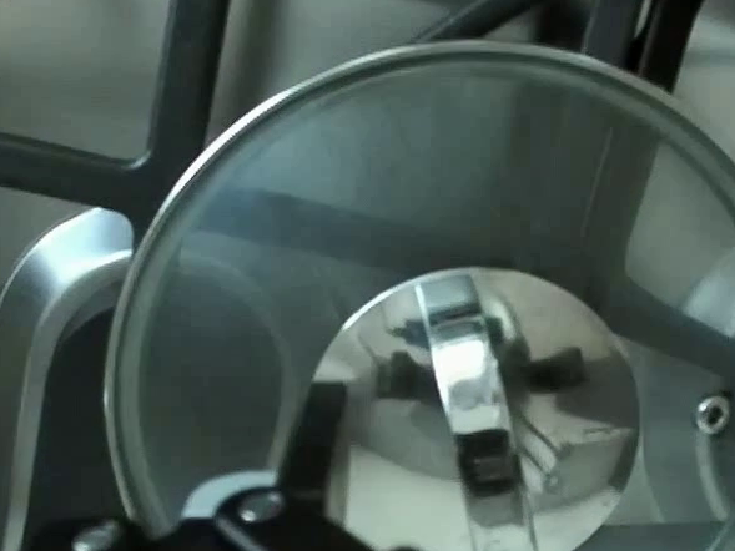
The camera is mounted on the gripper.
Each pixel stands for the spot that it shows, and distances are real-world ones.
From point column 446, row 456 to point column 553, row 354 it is 3.2 cm.
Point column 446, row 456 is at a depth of 19.1 cm.
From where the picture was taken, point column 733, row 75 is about 28.6 cm away.
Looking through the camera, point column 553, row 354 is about 19.5 cm away.
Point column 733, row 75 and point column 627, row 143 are 8.7 cm apart.
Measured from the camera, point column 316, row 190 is 22.0 cm away.
